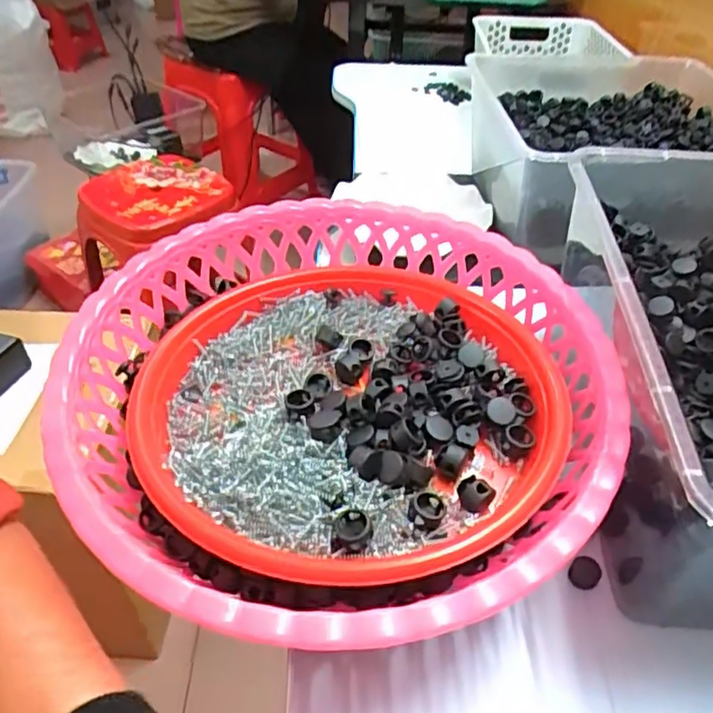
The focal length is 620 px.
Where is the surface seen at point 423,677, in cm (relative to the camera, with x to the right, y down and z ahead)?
(3.5, 16.7, 32.1)

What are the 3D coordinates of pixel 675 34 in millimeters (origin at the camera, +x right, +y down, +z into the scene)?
(488, -492, 940)

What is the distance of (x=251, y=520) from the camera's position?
299mm

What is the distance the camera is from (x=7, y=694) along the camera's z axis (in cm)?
22.0

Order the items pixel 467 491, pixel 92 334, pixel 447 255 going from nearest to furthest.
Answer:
pixel 467 491, pixel 92 334, pixel 447 255

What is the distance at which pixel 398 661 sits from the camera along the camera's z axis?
322 millimetres

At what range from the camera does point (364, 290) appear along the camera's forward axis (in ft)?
1.445

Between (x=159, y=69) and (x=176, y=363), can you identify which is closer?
(x=176, y=363)

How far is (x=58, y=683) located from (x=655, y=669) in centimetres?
29.3

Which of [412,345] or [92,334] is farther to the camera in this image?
[412,345]

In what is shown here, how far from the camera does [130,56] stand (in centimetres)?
145.0

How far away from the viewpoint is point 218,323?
16.22 inches

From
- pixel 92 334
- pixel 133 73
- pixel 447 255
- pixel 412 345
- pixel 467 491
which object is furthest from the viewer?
pixel 133 73

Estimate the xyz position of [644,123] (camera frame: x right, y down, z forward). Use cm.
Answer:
(34.6, -28.0, 73.9)

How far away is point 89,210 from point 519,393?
1.034 m

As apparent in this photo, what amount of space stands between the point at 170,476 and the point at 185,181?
1.027 metres

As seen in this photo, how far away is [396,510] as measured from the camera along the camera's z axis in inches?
11.90

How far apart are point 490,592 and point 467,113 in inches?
39.63

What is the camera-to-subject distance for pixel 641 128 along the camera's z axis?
73.4 cm

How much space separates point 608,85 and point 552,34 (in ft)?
1.186

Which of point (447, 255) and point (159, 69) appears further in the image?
point (159, 69)

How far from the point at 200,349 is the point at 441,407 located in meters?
0.158

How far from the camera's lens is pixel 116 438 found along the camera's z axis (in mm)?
353
